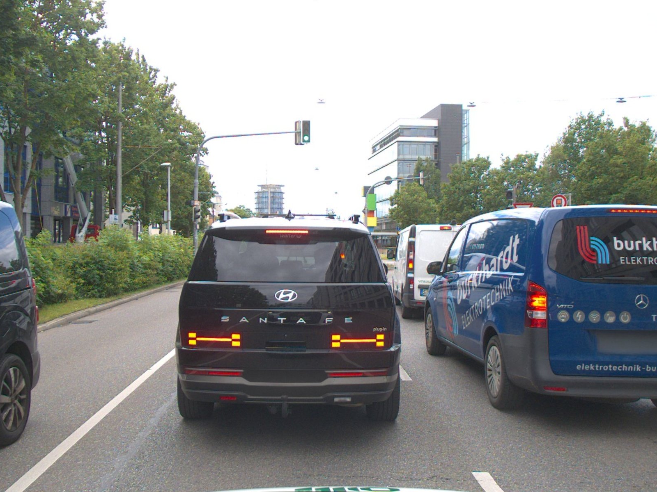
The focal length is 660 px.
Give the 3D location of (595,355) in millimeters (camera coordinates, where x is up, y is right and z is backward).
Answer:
(-856, 2190, -5499)

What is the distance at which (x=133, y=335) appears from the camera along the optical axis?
1146cm

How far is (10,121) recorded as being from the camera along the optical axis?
28.6 m

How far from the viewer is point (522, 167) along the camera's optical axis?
200 ft

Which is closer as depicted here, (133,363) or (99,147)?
(133,363)

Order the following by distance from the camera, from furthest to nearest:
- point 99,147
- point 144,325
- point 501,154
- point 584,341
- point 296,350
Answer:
point 501,154 → point 99,147 → point 144,325 → point 584,341 → point 296,350

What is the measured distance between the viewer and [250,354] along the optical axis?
4.85m

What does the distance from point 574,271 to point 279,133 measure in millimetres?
23562

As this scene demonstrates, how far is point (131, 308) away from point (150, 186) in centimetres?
3474

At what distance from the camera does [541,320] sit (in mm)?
5602

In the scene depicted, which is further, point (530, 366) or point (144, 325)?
point (144, 325)

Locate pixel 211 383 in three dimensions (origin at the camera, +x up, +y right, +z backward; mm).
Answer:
(-946, -845, -4759)

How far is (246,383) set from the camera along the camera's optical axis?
4838mm

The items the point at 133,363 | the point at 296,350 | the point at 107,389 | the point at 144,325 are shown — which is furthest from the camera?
the point at 144,325

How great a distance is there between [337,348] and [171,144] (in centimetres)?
4311

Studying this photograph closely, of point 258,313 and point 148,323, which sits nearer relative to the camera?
point 258,313

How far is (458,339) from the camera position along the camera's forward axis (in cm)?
821

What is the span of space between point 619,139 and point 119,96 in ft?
112

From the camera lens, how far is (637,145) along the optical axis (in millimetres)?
43761

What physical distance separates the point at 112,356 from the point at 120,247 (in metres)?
10.2

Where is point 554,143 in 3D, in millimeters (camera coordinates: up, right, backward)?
(9135, 21011, -62273)

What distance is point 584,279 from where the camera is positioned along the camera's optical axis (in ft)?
18.1

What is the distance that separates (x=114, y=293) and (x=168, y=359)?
33.3ft
